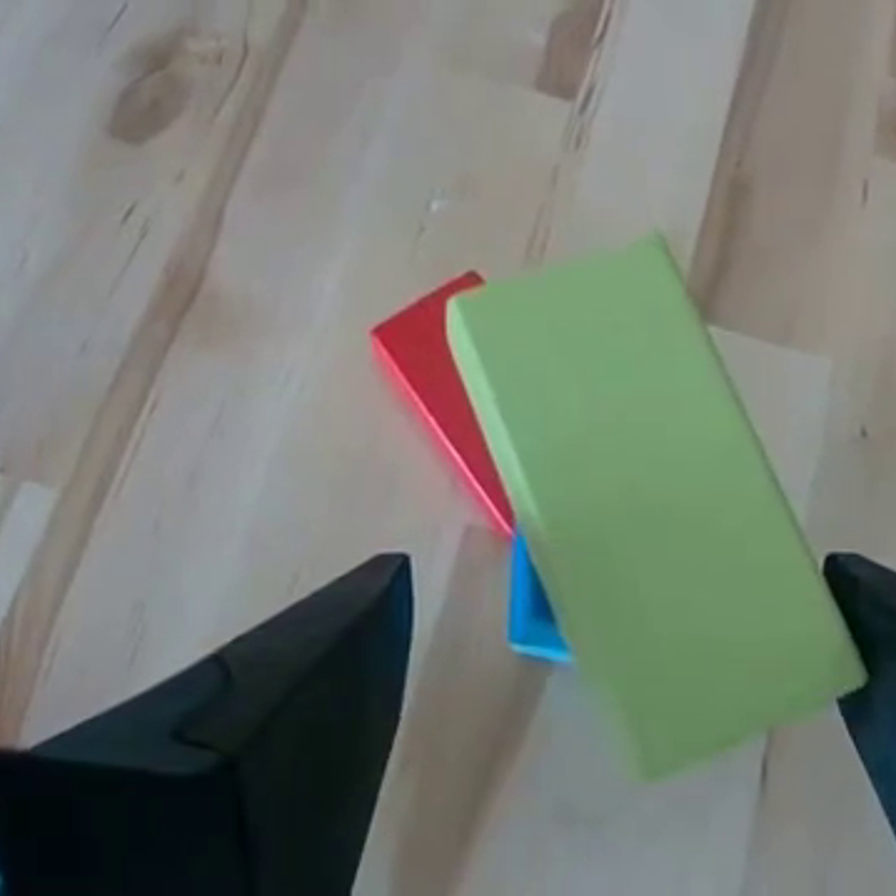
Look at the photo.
From the end effector fingertips to the flat green bar at pixel (652, 497) it is 2.1cm.
Relative to the gripper's fingertips, the red bar at pixel (435, 388) is positioned 3.8cm to the left, 0.5cm up and 8.7cm forward.
